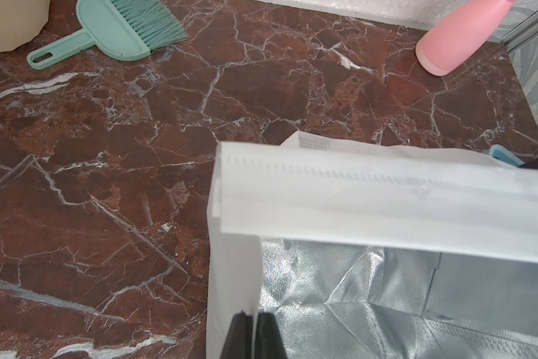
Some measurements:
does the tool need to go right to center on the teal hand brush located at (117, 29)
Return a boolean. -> False
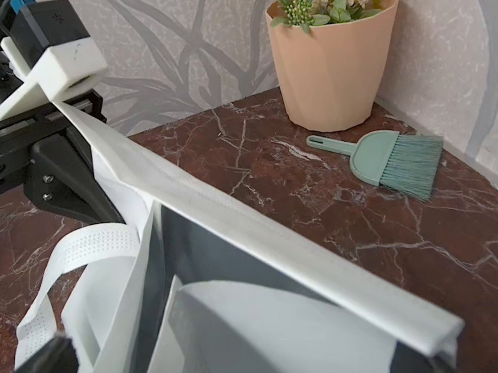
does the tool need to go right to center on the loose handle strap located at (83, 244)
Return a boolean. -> False
